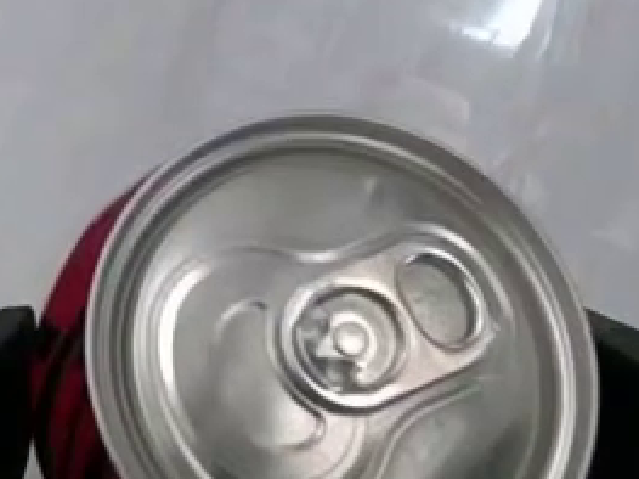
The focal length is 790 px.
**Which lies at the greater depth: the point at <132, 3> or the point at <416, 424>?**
point at <132, 3>

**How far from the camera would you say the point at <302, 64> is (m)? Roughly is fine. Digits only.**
0.25

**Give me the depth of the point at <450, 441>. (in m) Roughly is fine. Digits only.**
0.08

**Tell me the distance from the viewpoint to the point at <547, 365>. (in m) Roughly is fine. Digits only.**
0.09

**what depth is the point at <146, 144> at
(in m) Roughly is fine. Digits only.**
0.23

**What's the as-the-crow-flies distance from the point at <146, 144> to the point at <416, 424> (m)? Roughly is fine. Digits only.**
0.16

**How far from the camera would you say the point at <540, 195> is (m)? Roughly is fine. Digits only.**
0.25

